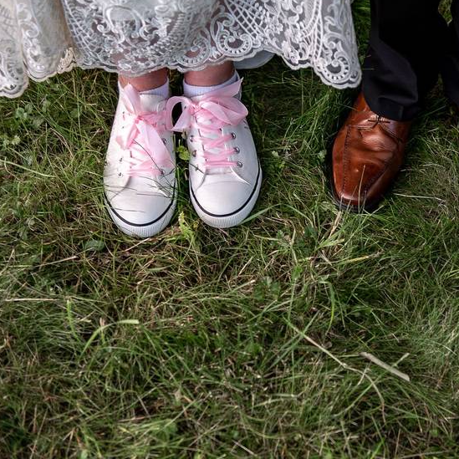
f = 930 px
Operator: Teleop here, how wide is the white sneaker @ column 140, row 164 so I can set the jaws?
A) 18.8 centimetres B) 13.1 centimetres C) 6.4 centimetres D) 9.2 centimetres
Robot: D)
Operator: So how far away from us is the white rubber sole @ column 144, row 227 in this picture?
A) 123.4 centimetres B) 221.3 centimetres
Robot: A)
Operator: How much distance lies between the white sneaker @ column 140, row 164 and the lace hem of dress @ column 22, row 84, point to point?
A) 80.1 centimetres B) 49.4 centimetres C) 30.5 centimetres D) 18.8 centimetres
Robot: D)
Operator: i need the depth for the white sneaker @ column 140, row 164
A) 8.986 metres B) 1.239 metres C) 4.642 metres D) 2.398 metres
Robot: B)
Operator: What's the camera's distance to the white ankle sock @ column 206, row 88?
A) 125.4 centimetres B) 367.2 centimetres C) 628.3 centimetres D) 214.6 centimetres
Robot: A)
